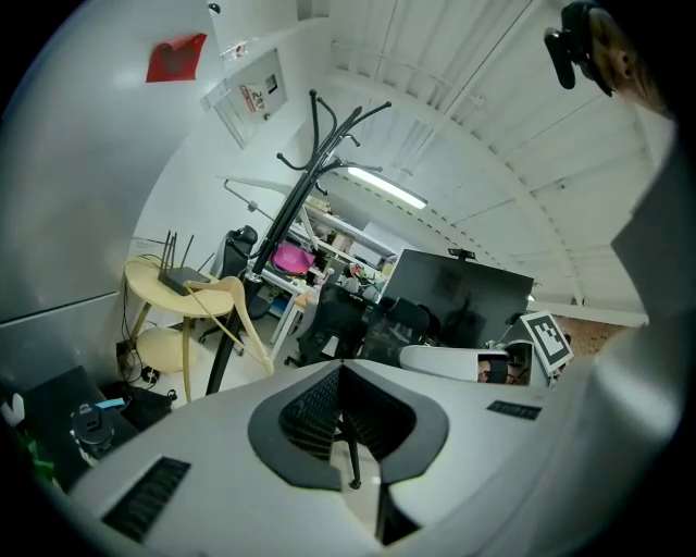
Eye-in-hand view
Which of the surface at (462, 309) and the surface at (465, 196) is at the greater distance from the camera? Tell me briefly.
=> The surface at (465, 196) is further away.
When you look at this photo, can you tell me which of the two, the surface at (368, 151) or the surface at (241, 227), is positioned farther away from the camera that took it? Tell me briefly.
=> I'd go with the surface at (368, 151).
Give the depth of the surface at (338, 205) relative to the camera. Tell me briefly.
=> Roughly 3.30 meters.
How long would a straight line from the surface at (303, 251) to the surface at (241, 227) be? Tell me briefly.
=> Straight line: 0.87 meters.
